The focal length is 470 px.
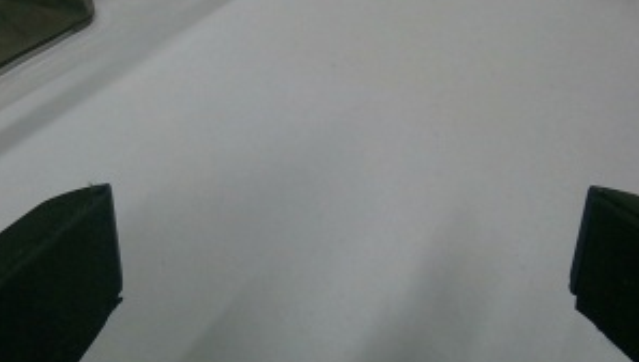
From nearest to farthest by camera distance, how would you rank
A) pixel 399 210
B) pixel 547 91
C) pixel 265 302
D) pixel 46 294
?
pixel 46 294
pixel 265 302
pixel 399 210
pixel 547 91

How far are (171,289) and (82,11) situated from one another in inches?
4.82

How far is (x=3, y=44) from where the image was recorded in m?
0.161

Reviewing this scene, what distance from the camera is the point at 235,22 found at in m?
0.202

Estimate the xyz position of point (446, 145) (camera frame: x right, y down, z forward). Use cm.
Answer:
(4.7, -1.3, 17.6)

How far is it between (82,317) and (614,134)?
20.1cm

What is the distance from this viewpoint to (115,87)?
17.1 cm

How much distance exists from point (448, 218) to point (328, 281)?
0.048 m

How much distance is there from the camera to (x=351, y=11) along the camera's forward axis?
0.217m

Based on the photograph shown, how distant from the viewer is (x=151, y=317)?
125 millimetres

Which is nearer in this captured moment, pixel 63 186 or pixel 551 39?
pixel 63 186

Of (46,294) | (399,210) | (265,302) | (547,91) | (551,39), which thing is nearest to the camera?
(46,294)

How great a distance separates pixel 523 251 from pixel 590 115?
8.1 cm

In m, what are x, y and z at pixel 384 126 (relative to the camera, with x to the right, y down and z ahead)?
(0.024, -0.021, 0.178)

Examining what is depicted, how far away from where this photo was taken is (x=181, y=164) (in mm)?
155

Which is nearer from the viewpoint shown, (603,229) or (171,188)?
(603,229)

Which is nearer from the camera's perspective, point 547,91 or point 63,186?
point 63,186

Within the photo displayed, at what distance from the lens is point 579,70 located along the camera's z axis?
215 millimetres

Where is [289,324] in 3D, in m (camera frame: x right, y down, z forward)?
(-0.008, 0.039, 0.129)

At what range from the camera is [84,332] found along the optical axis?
2.91 inches

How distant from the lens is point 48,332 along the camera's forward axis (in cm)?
6.5

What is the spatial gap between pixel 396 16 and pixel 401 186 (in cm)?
9.9

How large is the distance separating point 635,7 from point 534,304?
200mm
